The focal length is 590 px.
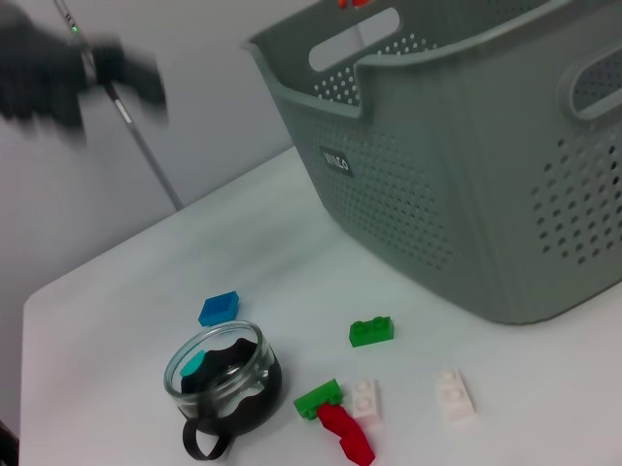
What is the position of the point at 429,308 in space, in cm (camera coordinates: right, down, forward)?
(8.4, 5.5, 44.2)

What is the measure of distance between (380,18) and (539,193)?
1.982 ft

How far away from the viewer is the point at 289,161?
833 mm

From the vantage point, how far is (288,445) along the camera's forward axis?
1.258ft

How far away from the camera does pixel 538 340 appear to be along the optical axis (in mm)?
374

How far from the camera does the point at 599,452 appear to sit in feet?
0.974

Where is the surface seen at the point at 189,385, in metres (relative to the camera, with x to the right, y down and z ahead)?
(-0.093, 0.109, 0.427)

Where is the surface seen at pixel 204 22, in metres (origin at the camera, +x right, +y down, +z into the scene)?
(-0.149, -0.282, 0.785)

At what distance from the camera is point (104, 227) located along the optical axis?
0.831 metres

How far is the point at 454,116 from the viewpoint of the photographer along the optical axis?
1.001 ft

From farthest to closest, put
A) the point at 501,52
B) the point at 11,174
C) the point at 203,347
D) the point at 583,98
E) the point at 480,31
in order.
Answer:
the point at 11,174
the point at 480,31
the point at 203,347
the point at 583,98
the point at 501,52

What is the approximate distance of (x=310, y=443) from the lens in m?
0.378

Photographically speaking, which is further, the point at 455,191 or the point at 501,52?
the point at 455,191

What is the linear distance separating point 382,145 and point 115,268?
0.490 meters

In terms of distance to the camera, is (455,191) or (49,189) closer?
(455,191)

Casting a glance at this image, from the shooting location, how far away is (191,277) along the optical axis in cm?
64.5

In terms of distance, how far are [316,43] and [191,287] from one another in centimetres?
28.8

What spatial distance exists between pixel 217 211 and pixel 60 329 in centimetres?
23.8

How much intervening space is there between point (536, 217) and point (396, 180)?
0.308 ft

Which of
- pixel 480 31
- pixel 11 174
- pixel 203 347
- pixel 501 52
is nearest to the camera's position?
pixel 501 52

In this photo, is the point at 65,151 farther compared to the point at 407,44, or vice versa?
the point at 65,151

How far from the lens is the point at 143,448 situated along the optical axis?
1.440ft

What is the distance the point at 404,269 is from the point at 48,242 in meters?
0.555
